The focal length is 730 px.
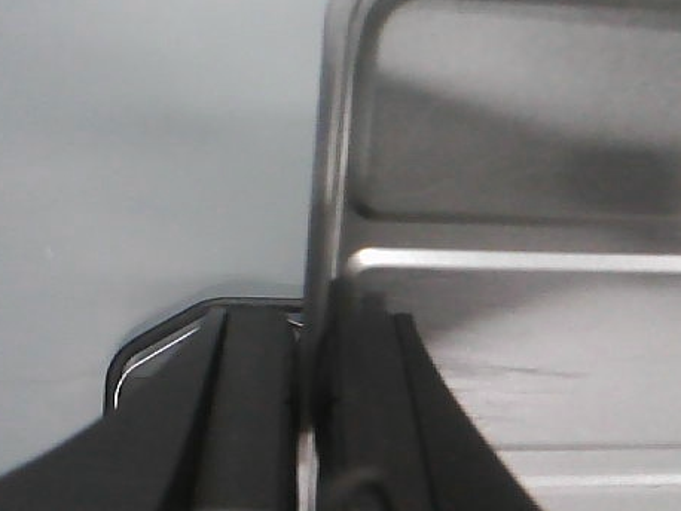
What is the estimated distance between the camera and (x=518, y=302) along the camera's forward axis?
0.156 m

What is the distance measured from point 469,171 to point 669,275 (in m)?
0.052

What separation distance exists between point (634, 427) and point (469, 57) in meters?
0.099

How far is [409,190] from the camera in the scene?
0.461 feet

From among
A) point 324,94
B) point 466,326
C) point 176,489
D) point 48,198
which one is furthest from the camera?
point 48,198

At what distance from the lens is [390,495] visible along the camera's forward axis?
7.5 centimetres

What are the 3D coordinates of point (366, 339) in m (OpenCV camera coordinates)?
(0.004, 0.012, 0.104)

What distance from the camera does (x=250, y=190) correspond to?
1003mm

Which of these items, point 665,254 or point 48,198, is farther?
point 48,198

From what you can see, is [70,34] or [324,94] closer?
[324,94]

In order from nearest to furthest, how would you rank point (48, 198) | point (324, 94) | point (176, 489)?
point (176, 489) → point (324, 94) → point (48, 198)

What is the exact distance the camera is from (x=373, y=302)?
0.412 ft

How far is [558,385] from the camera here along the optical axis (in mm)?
169

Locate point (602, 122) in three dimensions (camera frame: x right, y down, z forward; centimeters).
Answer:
(5.0, -2.6, 14.4)

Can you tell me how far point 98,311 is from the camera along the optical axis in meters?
0.935

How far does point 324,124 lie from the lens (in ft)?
0.405

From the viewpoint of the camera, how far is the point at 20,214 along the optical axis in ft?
2.932

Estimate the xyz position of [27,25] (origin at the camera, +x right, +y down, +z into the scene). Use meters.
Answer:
(-0.391, -0.287, 0.886)

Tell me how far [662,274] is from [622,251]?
11 millimetres

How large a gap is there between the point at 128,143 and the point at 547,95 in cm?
89.8

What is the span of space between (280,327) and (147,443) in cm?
3.8

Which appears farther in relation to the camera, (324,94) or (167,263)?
(167,263)

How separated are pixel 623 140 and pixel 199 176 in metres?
0.878
